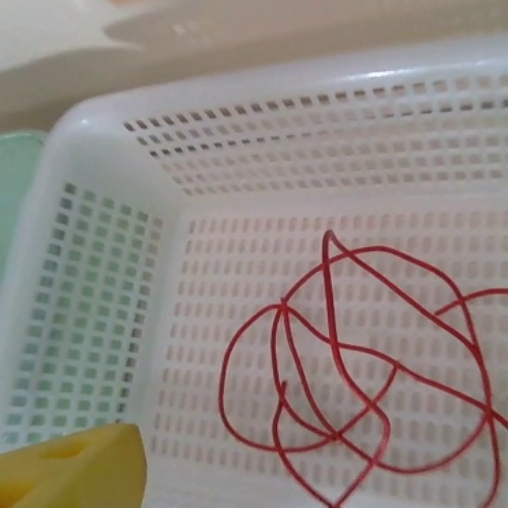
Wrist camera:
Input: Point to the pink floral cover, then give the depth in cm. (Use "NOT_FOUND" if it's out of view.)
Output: NOT_FOUND
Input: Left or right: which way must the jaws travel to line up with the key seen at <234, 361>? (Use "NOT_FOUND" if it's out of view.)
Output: NOT_FOUND
